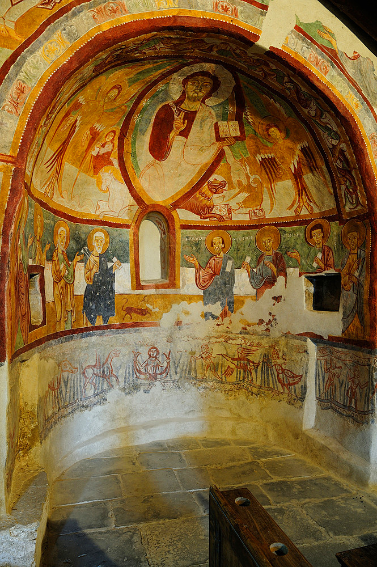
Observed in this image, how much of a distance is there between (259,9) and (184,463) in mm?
6081

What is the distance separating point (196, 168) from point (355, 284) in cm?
340

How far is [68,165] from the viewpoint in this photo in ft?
19.4

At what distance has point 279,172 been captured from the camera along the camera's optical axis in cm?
681

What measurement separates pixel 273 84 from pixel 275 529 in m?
5.16

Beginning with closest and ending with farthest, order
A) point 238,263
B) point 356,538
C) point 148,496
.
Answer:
point 356,538 → point 148,496 → point 238,263

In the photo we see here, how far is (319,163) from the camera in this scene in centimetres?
595

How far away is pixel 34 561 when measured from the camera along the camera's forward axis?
12.3 feet

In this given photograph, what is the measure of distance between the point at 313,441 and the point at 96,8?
20.7ft

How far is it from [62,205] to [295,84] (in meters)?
3.60

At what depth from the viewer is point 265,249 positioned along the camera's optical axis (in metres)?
7.28

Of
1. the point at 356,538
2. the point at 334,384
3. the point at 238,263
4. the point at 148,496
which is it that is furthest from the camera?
the point at 238,263

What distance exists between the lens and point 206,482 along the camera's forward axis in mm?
5586

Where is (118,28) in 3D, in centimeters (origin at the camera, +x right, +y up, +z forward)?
(-71, 258, 404)

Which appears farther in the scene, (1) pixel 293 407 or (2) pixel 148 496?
(1) pixel 293 407

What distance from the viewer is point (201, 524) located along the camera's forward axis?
4.64 m

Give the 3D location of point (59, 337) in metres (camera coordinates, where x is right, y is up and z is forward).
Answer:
(-1.90, -0.79, 5.87)

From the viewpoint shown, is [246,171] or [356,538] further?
[246,171]

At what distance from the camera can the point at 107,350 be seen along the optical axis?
270 inches

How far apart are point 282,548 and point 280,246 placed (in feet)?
16.9

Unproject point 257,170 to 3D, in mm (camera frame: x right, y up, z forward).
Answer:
(1214, 1992, 7082)

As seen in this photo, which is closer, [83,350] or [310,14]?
[310,14]

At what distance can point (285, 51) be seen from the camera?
4.58 m
